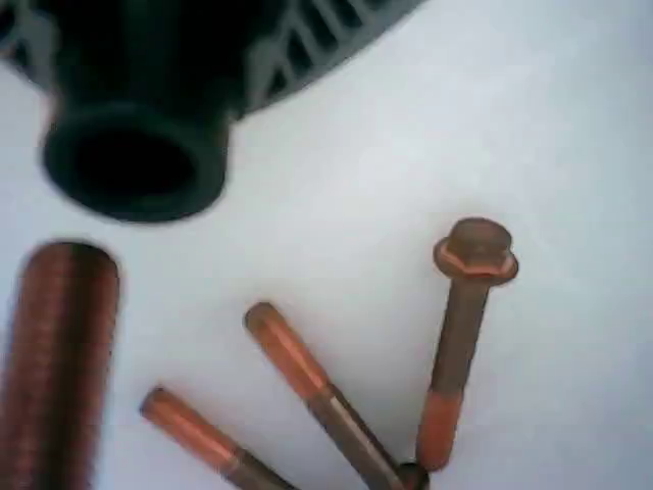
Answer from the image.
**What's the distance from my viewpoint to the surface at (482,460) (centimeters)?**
Roughly 20.0 cm

